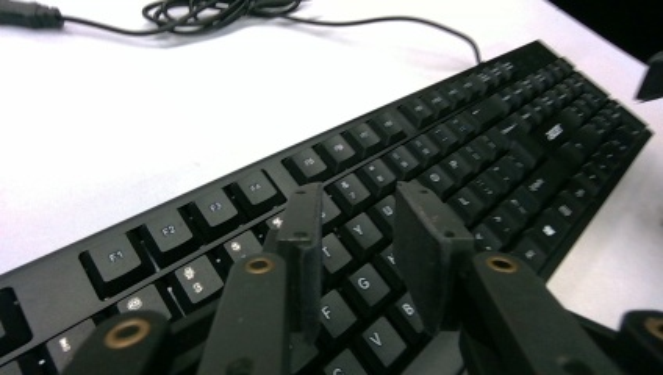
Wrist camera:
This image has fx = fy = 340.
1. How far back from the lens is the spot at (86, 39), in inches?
About 7.8 in from the camera.
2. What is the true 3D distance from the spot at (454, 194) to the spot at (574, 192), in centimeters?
roughly 8.9 cm
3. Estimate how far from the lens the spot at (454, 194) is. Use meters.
Depth: 0.180 m.
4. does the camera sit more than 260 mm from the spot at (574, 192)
nope
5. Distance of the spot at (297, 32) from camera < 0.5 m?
yep
